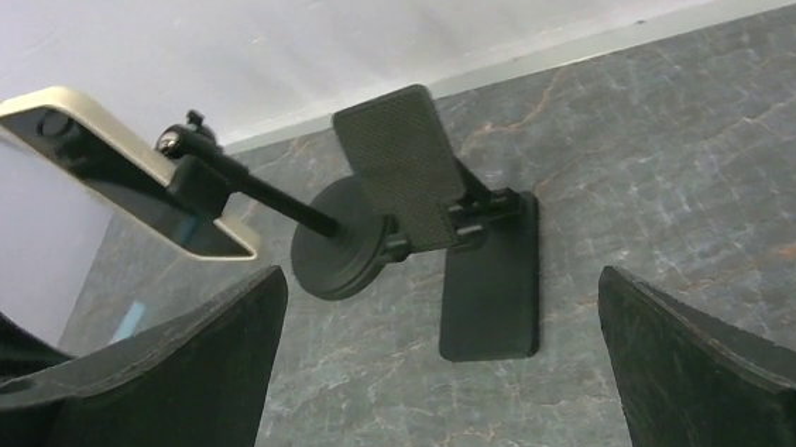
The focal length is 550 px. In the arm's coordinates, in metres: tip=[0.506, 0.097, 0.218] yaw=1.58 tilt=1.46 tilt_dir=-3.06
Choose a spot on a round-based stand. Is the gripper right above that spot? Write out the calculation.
Round-based stand: pixel (333, 267)
Going straight down, the gripper lands at: (645, 416)
Gap right in the image ≈ -0.219 m
Gap up in the image ≈ 0.139 m
Image right, in the arm's axes = (cos(yaw), sin(yaw)) = (cos(1.58), sin(1.58)) = (-0.009, 1.000)
Image up, in the arm's axes = (-sin(yaw), cos(yaw)) = (-1.000, -0.009)
Move = gap right × image right + gap up × image up = -0.219 × (-0.009, 1.000) + 0.139 × (-1.000, -0.009) = (-0.137, -0.220) m
Target = tip + move = (0.506, 0.097) + (-0.137, -0.220) = (0.369, -0.123) m
Distance to move = √((-0.137)² + (-0.220)²) = 0.259 m
Lined up (within 0.02 m)? 0.259 ≥ 0.02, so no
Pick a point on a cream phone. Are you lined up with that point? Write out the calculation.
Cream phone: pixel (58, 119)
Going straight down, the gripper lands at: (645, 416)
Gap right in the image ≈ -0.197 m
Gap up in the image ≈ 0.120 m
Image right, in the arm's axes = (cos(yaw), sin(yaw)) = (cos(1.58), sin(1.58)) = (-0.009, 1.000)
Image up, in the arm's axes = (-sin(yaw), cos(yaw)) = (-1.000, -0.009)
Move = gap right × image right + gap up × image up = -0.197 × (-0.009, 1.000) + 0.120 × (-1.000, -0.009) = (-0.118, -0.198) m
Target = tip + move = (0.506, 0.097) + (-0.118, -0.198) = (0.388, -0.101) m
Distance to move = √((-0.118)² + (-0.198)²) = 0.230 m
Lined up (within 0.02 m)? 0.230 ≥ 0.02, so no
